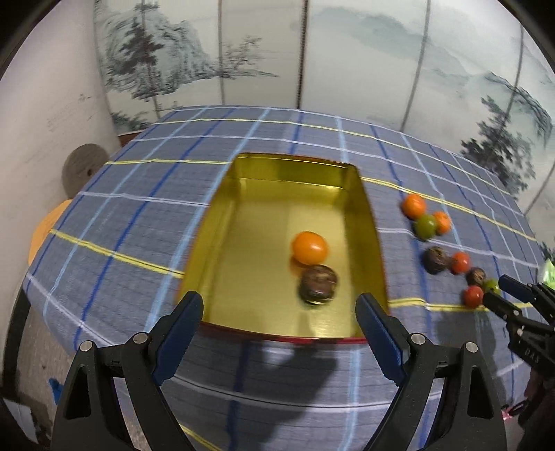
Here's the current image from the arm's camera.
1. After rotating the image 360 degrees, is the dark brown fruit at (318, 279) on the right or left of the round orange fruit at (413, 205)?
left
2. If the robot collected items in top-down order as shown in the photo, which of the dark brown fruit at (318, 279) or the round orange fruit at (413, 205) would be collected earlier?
the round orange fruit
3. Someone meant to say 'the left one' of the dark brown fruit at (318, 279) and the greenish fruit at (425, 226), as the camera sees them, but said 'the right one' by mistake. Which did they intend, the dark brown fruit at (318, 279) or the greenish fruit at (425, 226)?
the dark brown fruit
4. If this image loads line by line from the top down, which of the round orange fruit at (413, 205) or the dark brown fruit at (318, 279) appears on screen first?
the round orange fruit
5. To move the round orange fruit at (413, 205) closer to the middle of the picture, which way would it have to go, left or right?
left
